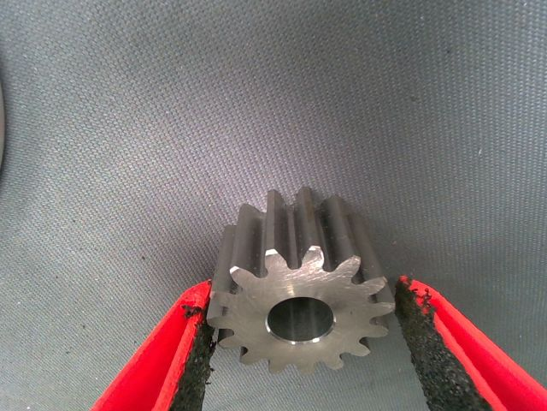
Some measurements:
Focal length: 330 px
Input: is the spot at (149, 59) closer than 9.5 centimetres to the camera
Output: Yes
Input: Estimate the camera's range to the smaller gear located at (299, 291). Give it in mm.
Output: Roughly 71 millimetres
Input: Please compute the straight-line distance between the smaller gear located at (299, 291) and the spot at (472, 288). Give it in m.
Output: Roughly 0.071 metres
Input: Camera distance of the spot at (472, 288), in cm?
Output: Roughly 10.8 centimetres
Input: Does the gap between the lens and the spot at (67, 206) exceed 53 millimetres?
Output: Yes
